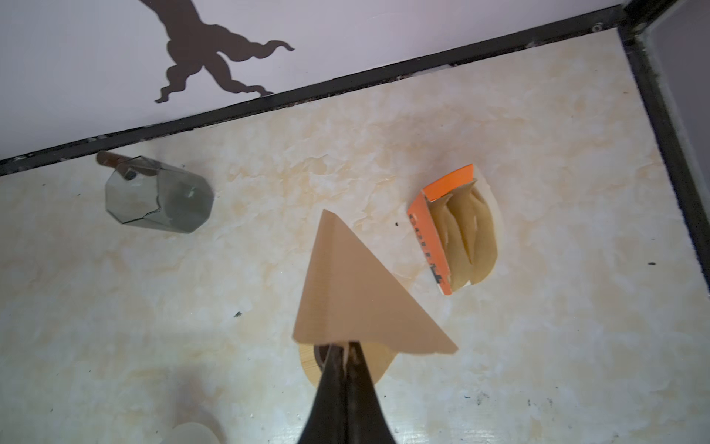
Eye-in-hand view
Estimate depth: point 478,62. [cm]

35.8 cm

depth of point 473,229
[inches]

9.4 in

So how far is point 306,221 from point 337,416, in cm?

31.6 cm

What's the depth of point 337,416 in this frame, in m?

0.060 m

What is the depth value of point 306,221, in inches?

14.5 in

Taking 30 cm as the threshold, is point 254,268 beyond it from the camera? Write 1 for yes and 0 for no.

1

